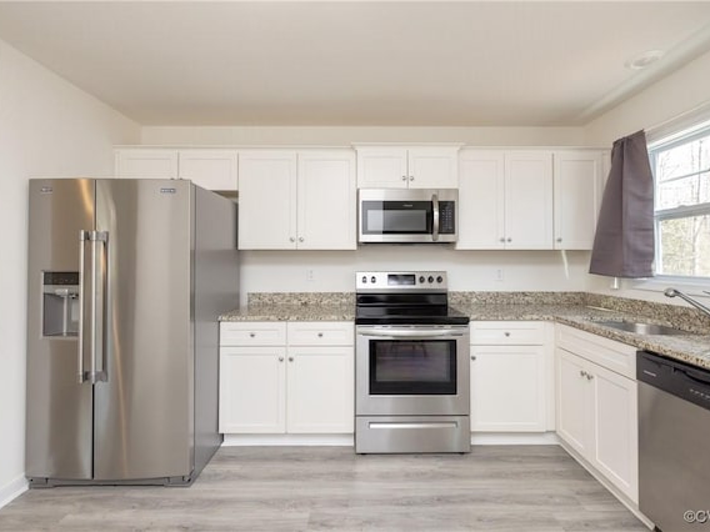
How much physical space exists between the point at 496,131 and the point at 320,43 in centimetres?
192

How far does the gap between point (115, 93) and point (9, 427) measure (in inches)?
87.2

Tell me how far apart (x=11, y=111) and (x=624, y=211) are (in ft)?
12.3

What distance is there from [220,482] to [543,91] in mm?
3295

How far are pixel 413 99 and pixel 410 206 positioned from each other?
0.77m

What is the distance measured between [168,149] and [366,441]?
8.70ft

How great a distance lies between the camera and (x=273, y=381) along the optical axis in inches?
107

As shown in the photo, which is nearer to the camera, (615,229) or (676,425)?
(676,425)

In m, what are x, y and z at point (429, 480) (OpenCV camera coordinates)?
(0.44, 1.28, 2.31)

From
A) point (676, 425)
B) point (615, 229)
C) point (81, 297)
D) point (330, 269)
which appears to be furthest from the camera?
point (330, 269)

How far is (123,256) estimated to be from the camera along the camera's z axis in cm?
219

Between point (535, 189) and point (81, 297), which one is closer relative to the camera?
point (81, 297)

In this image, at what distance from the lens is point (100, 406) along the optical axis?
7.23 feet

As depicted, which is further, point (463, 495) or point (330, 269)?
point (330, 269)

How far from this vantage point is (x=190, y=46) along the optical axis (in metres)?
2.18

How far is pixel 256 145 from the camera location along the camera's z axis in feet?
10.9

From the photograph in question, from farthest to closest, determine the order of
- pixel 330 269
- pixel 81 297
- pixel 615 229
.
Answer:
pixel 330 269 → pixel 615 229 → pixel 81 297

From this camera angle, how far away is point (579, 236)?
3062mm

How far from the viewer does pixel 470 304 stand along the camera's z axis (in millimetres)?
3322

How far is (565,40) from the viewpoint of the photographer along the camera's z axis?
81.9 inches

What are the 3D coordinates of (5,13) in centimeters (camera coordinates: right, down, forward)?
(-168, -122, 191)

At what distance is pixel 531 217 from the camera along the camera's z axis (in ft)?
10.1

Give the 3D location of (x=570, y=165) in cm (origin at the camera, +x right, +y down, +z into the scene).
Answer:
(171, -80, 305)
